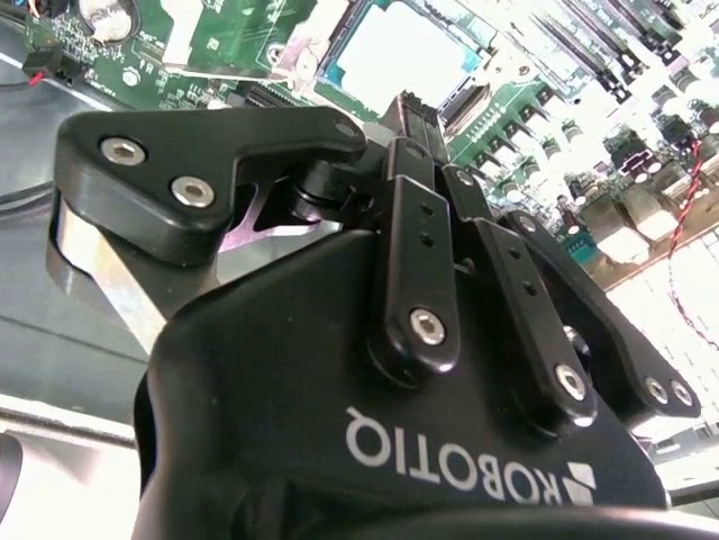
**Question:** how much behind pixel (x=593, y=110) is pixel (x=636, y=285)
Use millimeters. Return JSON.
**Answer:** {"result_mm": 43}

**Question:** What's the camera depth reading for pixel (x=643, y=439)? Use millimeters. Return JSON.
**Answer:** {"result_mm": 101}

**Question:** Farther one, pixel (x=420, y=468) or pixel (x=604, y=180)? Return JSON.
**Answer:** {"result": "pixel (x=604, y=180)"}

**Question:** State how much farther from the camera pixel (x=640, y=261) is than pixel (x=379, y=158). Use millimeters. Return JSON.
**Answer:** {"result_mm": 115}

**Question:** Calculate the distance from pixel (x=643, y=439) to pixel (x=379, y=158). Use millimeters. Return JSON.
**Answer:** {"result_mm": 99}

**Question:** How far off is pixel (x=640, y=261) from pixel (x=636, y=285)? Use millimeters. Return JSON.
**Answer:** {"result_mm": 16}

